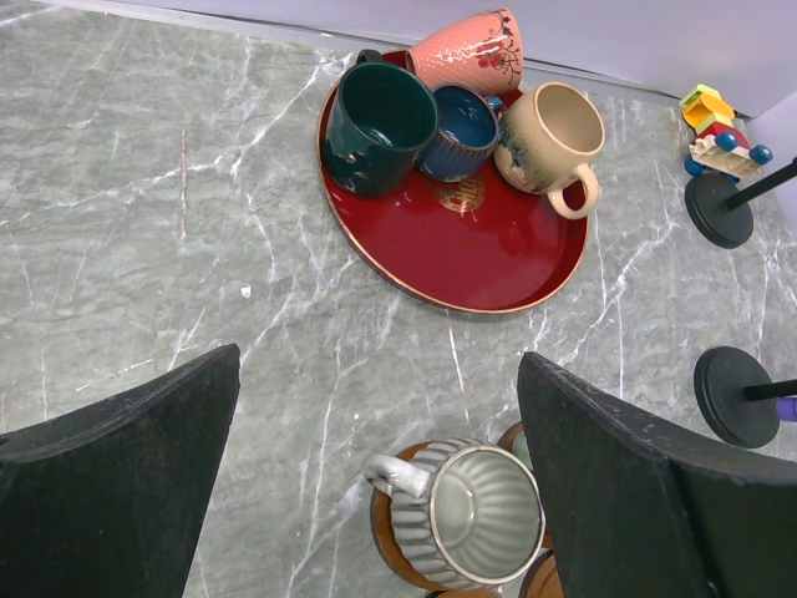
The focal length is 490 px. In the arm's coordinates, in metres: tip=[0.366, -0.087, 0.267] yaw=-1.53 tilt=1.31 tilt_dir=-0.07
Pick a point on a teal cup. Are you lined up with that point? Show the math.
Teal cup: at (382, 115)
Where the gripper would land if lowered straight down: (270, 449)
Gap right in the image ≈ 0.062 m
Gap up in the image ≈ 0.297 m
Image right, in the arm's axes = (cos(yaw), sin(yaw)) = (cos(-1.53), sin(-1.53)) = (0.041, -0.999)
Image up, in the arm's axes = (-sin(yaw), cos(yaw)) = (0.999, 0.041)
Move = gap right × image right + gap up × image up = 0.062 × (0.041, -0.999) + 0.297 × (0.999, 0.041) = (0.299, -0.050) m
Target = tip + move = (0.366, -0.087) + (0.299, -0.050) = (0.665, -0.137) m
Distance to move = √(0.299² + (-0.050)²) = 0.303 m
Lined up (within 0.02 m)? 0.303 ≥ 0.02, so no
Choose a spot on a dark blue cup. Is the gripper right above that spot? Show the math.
Dark blue cup: at (463, 112)
Where the gripper would land if lowered straight down: (270, 449)
Gap right in the image ≈ 0.145 m
Gap up in the image ≈ 0.325 m
Image right, in the arm's axes = (cos(yaw), sin(yaw)) = (cos(-1.53), sin(-1.53)) = (0.041, -0.999)
Image up, in the arm's axes = (-sin(yaw), cos(yaw)) = (0.999, 0.041)
Move = gap right × image right + gap up × image up = 0.145 × (0.041, -0.999) + 0.325 × (0.999, 0.041) = (0.331, -0.132) m
Target = tip + move = (0.366, -0.087) + (0.331, -0.132) = (0.697, -0.219) m
Distance to move = √(0.331² + (-0.132)²) = 0.356 m
Lined up (within 0.02 m)? 0.356 ≥ 0.02, so no
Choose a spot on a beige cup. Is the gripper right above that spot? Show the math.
Beige cup: at (538, 136)
Where the gripper would land if lowered straight down: (270, 449)
Gap right in the image ≈ 0.202 m
Gap up in the image ≈ 0.282 m
Image right, in the arm's axes = (cos(yaw), sin(yaw)) = (cos(-1.53), sin(-1.53)) = (0.041, -0.999)
Image up, in the arm's axes = (-sin(yaw), cos(yaw)) = (0.999, 0.041)
Move = gap right × image right + gap up × image up = 0.202 × (0.041, -0.999) + 0.282 × (0.999, 0.041) = (0.290, -0.190) m
Target = tip + move = (0.366, -0.087) + (0.290, -0.190) = (0.656, -0.277) m
Distance to move = √(0.290² + (-0.190)²) = 0.347 m
Lined up (within 0.02 m)? 0.347 ≥ 0.02, so no
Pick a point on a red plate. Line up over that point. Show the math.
Red plate: at (480, 246)
Where the gripper would land if lowered straight down: (270, 449)
Gap right in the image ≈ 0.183 m
Gap up in the image ≈ 0.206 m
Image right, in the arm's axes = (cos(yaw), sin(yaw)) = (cos(-1.53), sin(-1.53)) = (0.041, -0.999)
Image up, in the arm's axes = (-sin(yaw), cos(yaw)) = (0.999, 0.041)
Move = gap right × image right + gap up × image up = 0.183 × (0.041, -0.999) + 0.206 × (0.999, 0.041) = (0.213, -0.174) m
Target = tip + move = (0.366, -0.087) + (0.213, -0.174) = (0.579, -0.261) m
Distance to move = √(0.213² + (-0.174)²) = 0.275 m
Already lined up (within 0.02 m)? 0.275 ≥ 0.02, so no
